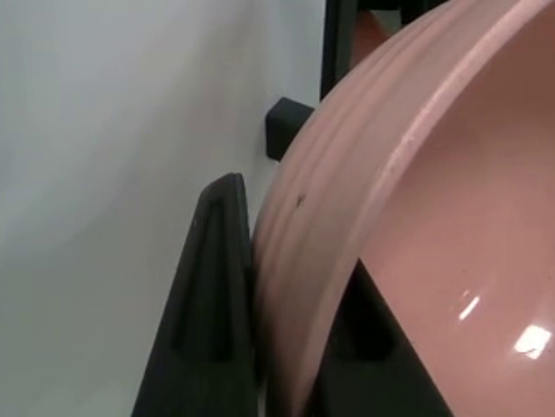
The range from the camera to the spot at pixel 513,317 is 177 millimetres.
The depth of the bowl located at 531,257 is 175 millimetres.
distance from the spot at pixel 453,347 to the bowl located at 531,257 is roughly 37 millimetres
